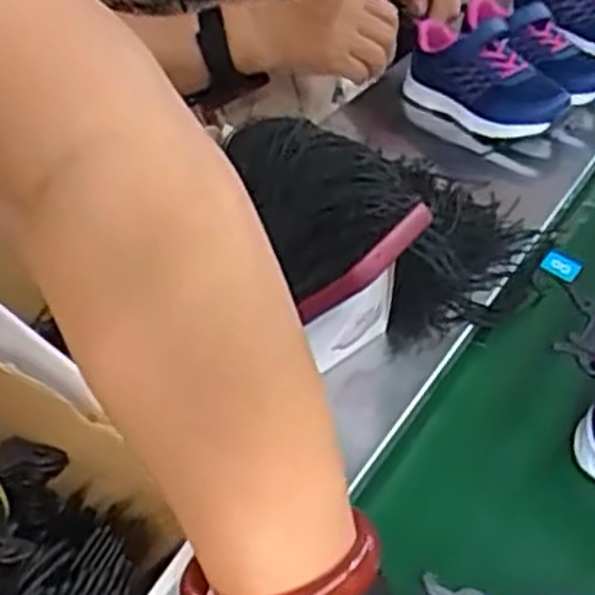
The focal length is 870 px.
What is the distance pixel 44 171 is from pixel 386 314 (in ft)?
1.202

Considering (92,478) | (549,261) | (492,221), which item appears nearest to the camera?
(92,478)

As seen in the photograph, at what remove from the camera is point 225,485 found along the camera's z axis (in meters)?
0.263

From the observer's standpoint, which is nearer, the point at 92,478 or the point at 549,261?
the point at 92,478

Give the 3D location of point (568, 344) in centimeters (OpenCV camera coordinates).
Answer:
(16.4, 2.9, 52.0)

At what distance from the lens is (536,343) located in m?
0.600

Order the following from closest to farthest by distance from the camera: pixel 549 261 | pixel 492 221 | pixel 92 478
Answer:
pixel 92 478, pixel 549 261, pixel 492 221

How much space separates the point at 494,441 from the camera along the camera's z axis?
581mm

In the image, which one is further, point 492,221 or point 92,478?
point 492,221

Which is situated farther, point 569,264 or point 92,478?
point 569,264

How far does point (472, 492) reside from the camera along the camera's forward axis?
56.8 centimetres

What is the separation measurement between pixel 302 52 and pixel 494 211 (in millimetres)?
240

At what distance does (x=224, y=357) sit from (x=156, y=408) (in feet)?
0.094

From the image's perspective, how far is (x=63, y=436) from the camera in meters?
0.439

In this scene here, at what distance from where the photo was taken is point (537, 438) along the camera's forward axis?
57.1 centimetres

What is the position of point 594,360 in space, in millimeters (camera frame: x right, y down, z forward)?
(178, 39, 515)

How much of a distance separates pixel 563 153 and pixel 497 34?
135mm

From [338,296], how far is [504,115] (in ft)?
1.262

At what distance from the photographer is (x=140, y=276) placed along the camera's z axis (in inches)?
9.40

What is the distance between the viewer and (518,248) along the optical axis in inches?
26.19

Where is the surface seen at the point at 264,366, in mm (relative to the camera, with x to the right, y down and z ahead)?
(-9, 21, 257)

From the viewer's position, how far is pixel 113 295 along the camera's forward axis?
0.804 feet

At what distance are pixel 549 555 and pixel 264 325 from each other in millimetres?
335
